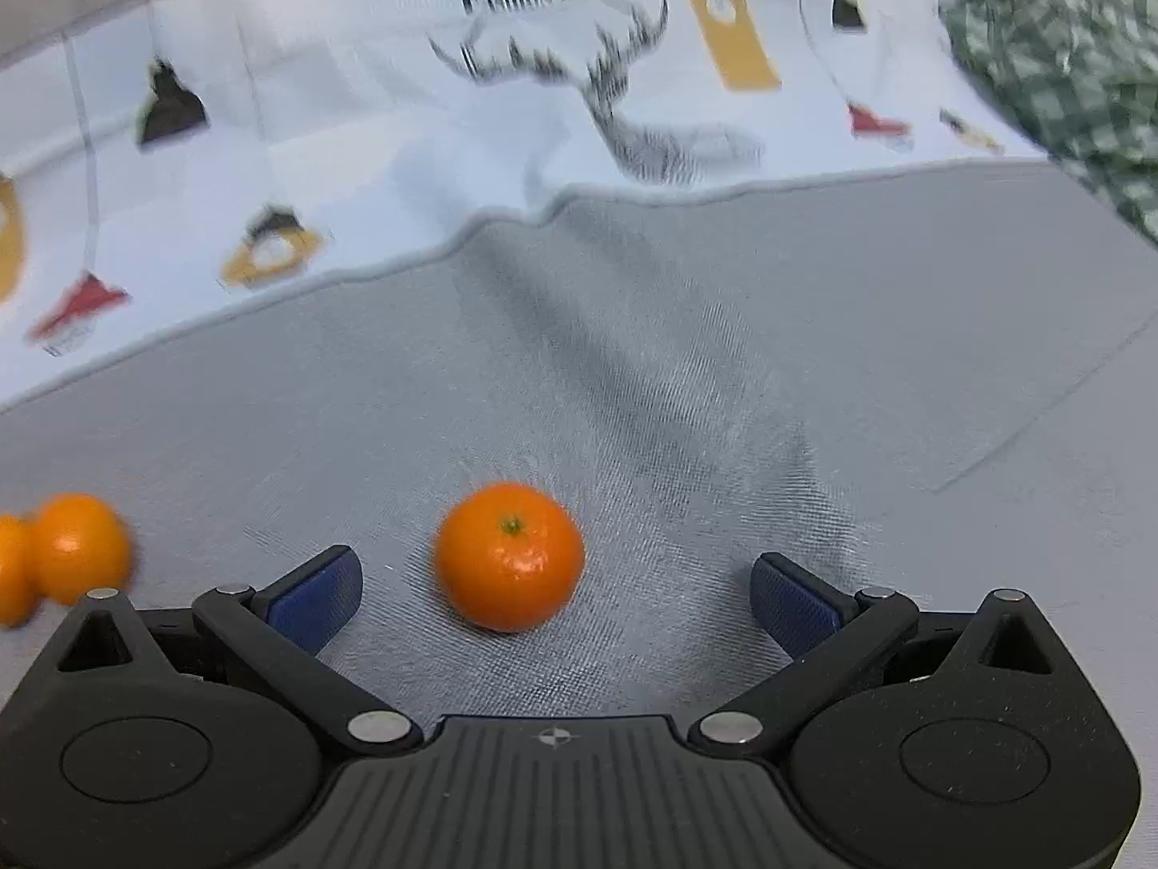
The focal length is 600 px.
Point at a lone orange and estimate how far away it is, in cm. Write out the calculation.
Position in the image: (508, 557)
Edges: (450, 604), (566, 511)
Apparent size = √((566 − 450)² + (604 − 511)²) = 149 px
Actual size ≈ 3.8 cm
Depth = focal length × actual size ÷ apparent size = 600 × 3.8 ÷ 149 = 15.3 cm
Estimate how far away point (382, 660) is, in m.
0.142
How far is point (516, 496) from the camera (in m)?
0.152
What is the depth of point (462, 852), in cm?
4.0
